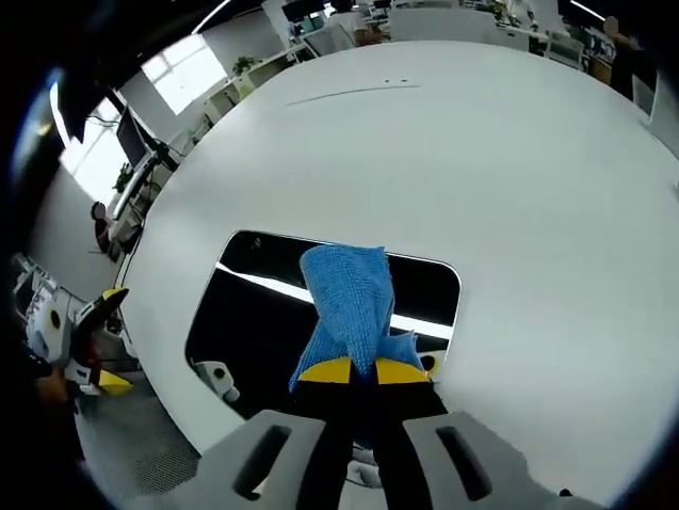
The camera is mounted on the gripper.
- Which is the more faraway one, the blue cleaning cloth seen at x=350, y=303 or the table seen at x=511, y=180?
- The table
- Work out how far the point at x=495, y=232 is from the camera's viewpoint. Use inches.
- Roughly 5.5 inches
- When you look at this picture and think about how far things are from the camera, which would you say is nearer, the point at x=273, y=132 or the point at x=249, y=270?
- The point at x=249, y=270
- Is the point at x=402, y=363 nearer than 2 inches to the camera or not?
- No
